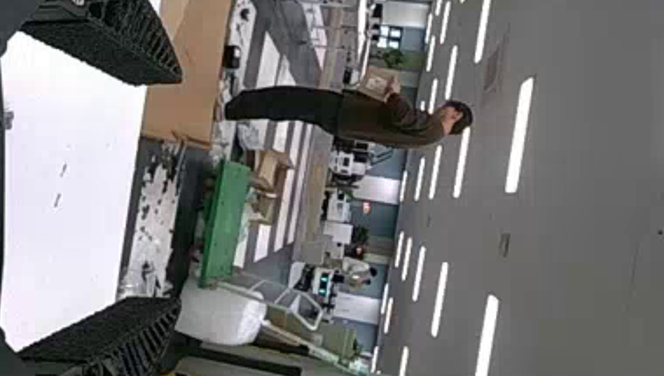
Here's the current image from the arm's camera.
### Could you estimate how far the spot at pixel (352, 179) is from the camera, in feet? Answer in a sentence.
I'd estimate 31.3 feet.

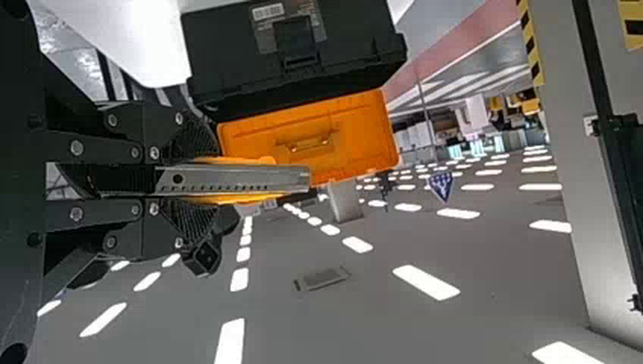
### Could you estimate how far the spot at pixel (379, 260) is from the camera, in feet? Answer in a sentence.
I'd estimate 16.6 feet.

